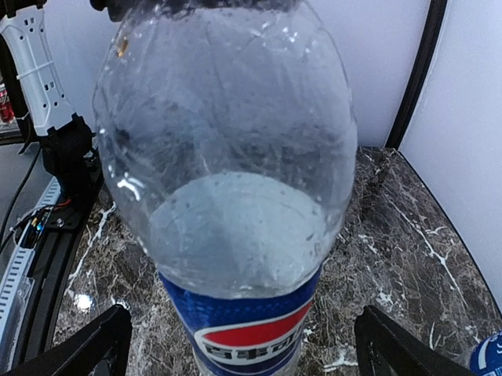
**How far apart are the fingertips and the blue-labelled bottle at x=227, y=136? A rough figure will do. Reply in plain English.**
The separation between the fingertips and the blue-labelled bottle at x=227, y=136 measures 0.08 metres.

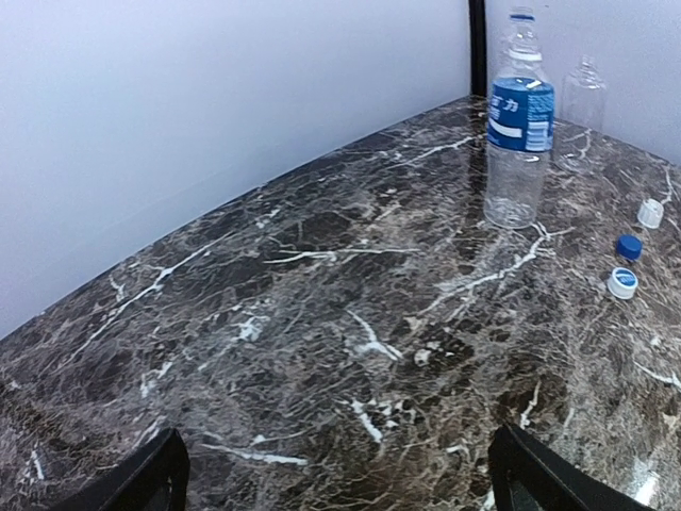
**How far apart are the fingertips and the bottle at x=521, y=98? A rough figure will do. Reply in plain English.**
The separation between the fingertips and the bottle at x=521, y=98 measures 0.33 metres.

